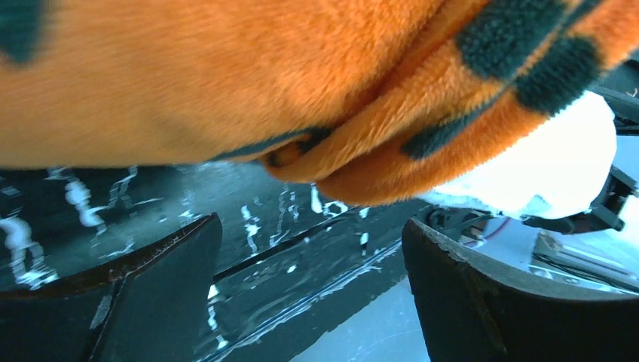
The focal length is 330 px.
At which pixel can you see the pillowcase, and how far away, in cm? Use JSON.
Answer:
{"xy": [362, 161], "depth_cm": 9.5}

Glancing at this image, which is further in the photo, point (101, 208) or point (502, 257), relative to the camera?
point (502, 257)

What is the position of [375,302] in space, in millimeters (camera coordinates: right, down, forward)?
(72, 137, 379)

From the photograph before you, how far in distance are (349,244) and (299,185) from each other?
9.6 centimetres

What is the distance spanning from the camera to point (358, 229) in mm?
334

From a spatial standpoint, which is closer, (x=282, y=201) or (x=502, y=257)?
(x=282, y=201)

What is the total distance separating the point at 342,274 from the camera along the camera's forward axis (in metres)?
0.34

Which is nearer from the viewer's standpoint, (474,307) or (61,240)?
(474,307)

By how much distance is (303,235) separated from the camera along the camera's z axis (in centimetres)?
29.3

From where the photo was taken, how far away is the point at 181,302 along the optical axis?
0.350ft

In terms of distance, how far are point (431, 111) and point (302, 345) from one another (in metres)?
0.30

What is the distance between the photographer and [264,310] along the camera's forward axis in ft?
0.94

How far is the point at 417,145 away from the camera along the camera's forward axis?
8.4 cm

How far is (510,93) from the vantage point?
75 millimetres

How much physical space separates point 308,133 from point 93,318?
63 mm

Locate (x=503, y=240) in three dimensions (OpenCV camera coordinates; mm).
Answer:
(330, 97, 560)

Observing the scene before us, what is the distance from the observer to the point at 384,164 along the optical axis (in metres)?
0.09
